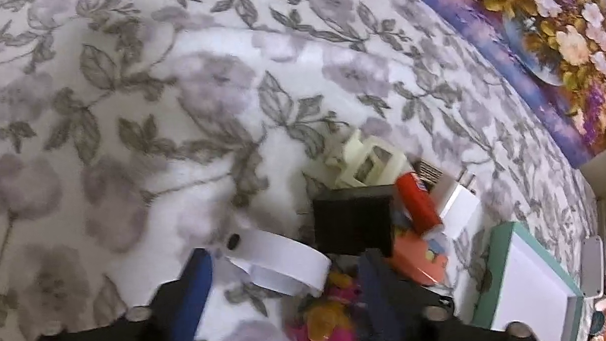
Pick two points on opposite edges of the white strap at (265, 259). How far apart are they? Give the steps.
Actual size ≈ 5.9 cm
Opposite edges: (226, 246), (325, 280)
Size in pixels = √((325 - 226)² + (280 - 246)²) = 105 px
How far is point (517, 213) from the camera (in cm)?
30.2
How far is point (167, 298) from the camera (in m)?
0.084
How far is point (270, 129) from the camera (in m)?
0.228
